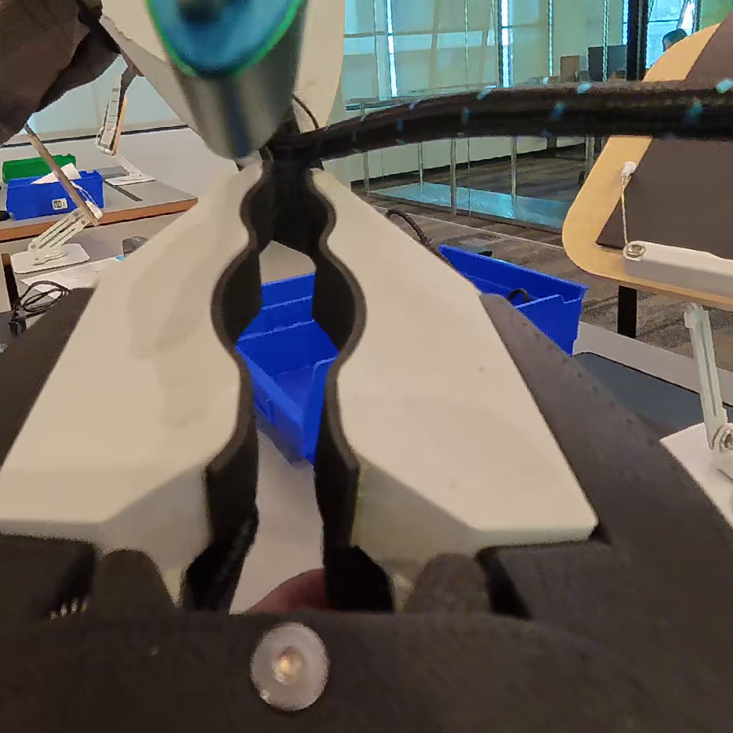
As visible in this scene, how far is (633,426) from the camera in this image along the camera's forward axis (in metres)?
0.083

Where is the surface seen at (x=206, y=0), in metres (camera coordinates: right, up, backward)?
(-0.014, 0.033, -0.050)

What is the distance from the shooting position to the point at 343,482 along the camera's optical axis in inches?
2.99

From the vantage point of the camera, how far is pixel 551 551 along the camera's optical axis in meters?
0.070

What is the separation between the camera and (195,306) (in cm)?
8.9

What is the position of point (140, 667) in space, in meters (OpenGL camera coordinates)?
(-0.018, -0.023, -0.054)

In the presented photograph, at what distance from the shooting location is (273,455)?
0.559 m

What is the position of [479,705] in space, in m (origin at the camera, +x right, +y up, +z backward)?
(0.008, -0.024, -0.055)

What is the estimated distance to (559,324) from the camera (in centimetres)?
59.8

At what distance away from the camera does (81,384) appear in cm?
7.7

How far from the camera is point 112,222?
1794mm

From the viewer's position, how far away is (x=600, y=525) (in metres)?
0.073
